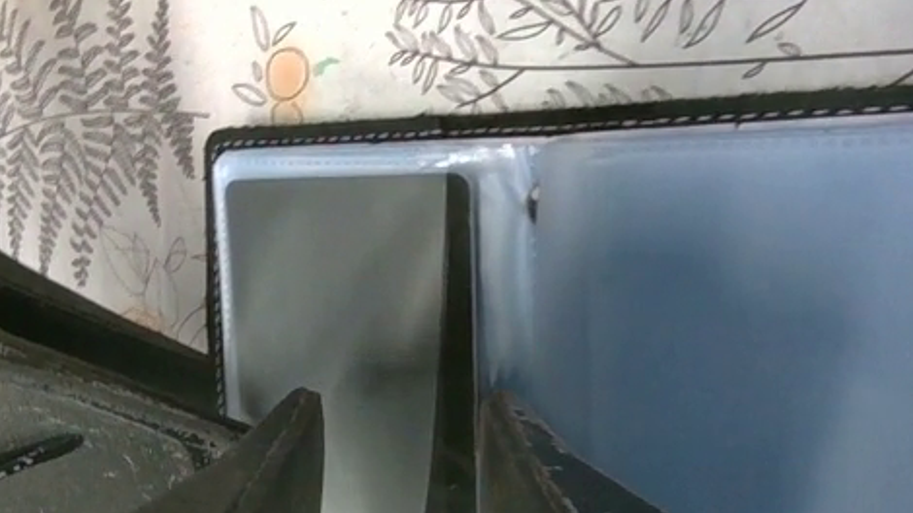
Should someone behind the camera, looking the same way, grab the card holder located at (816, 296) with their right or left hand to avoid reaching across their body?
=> Right
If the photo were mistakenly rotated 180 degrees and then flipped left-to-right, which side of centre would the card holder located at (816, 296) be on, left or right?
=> Right
